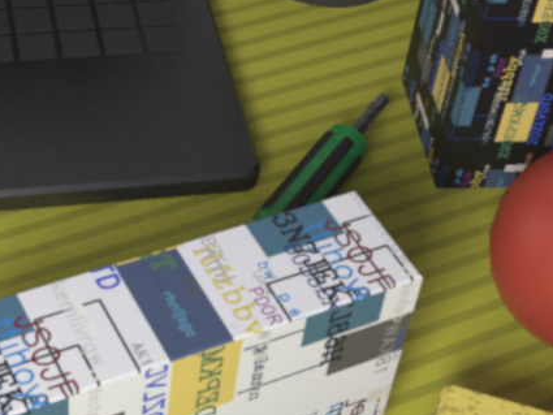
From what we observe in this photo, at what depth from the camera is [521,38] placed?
532 millimetres

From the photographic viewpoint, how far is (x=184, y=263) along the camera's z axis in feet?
1.399

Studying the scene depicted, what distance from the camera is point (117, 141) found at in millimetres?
567

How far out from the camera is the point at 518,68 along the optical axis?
1.780 feet

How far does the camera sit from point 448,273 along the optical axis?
55.2 centimetres

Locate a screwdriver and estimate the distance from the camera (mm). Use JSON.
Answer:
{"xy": [324, 165], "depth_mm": 558}

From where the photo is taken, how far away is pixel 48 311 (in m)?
0.406

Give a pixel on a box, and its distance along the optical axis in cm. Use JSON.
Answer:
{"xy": [128, 389], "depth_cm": 39.8}
